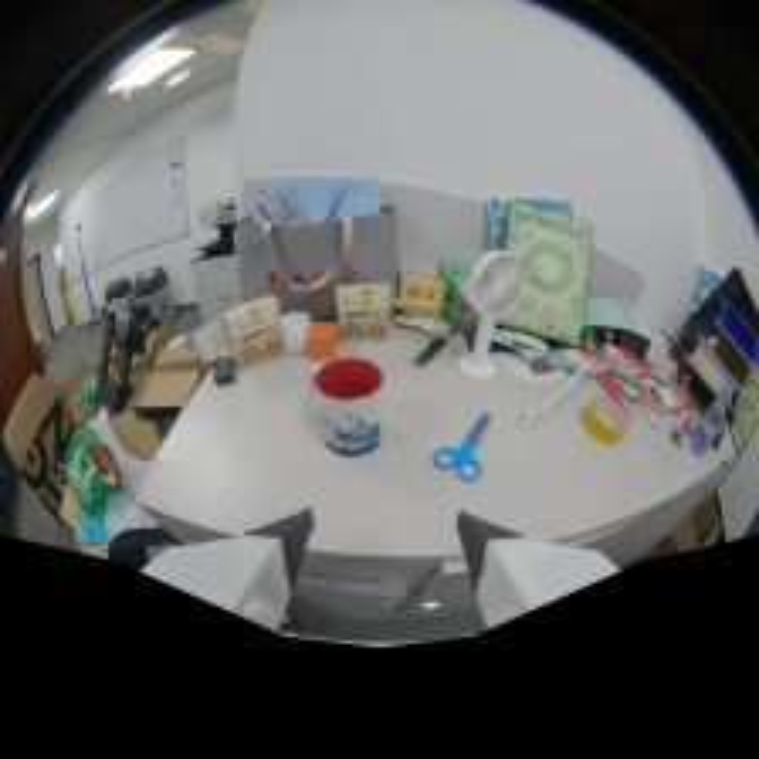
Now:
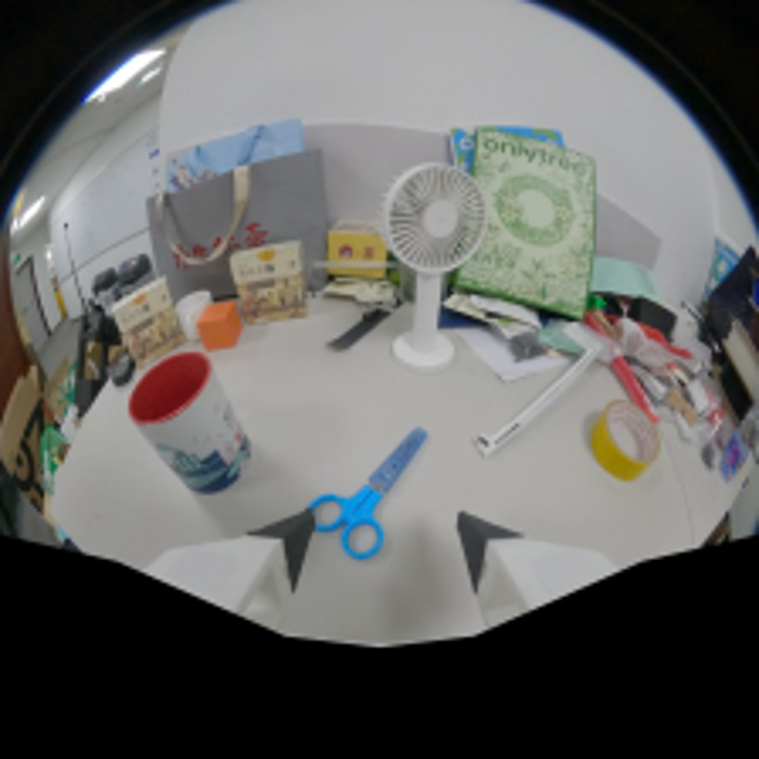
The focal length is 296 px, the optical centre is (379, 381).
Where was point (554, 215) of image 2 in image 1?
[560, 272]
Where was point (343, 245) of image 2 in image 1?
[412, 288]
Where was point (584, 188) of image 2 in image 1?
[583, 249]
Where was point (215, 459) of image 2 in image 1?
[376, 428]
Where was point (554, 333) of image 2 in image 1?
[558, 356]
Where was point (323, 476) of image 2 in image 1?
[436, 439]
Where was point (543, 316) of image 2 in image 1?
[551, 345]
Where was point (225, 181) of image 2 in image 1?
[333, 227]
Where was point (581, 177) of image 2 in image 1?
[582, 241]
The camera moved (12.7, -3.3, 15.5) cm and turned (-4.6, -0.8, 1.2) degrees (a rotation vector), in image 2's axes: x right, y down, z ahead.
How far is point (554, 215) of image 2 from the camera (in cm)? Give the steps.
Match in image 1: (560, 272)
Lens distortion: too large to triangulate
Depth ≈ 31.8 cm
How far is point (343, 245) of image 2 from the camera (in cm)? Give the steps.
Match in image 1: (412, 288)
Lens distortion: too large to triangulate
Depth ≈ 42.0 cm
